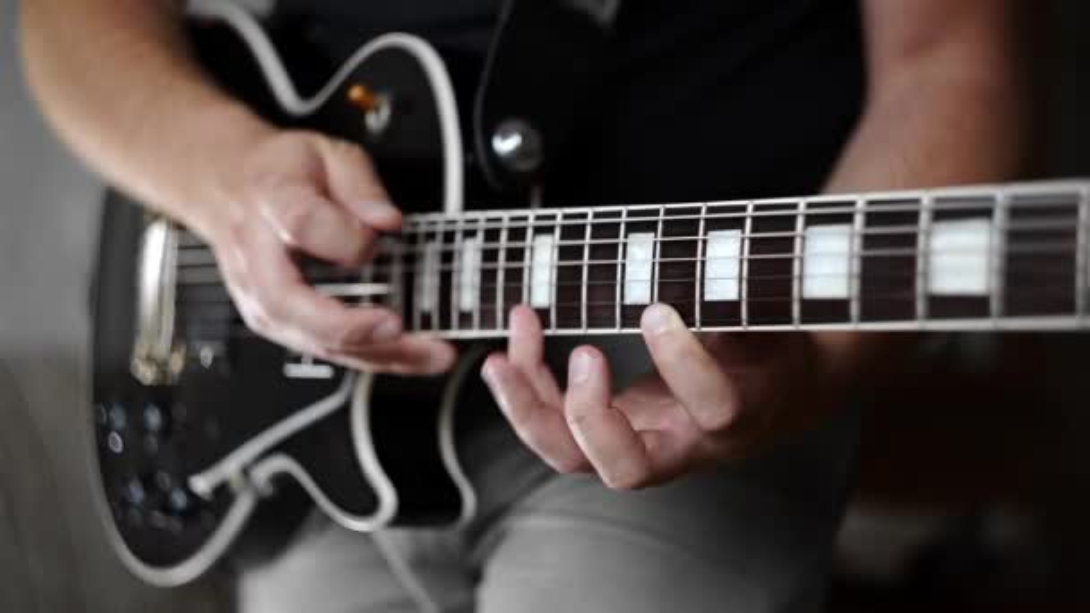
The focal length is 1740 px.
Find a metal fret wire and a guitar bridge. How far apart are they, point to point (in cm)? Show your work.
Metal fret wire: pixel (1083, 255), depth ~ 56.1 cm
Guitar bridge: pixel (156, 307), depth ~ 93.4 cm
Gap in the image plane ~ 38.1 cm
Depth gap = 93.4 - 56.1 = 37.3 cm
Distance = sqrt(gap in the image plane**2 + depth gap**2) = sqrt(38.1**2 + 37.3**2) = 53.3 cm
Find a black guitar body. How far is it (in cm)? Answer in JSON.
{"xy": [260, 389], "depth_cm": 88.7}
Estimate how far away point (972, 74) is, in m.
0.785
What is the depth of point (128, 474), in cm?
94.3
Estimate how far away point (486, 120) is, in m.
0.800
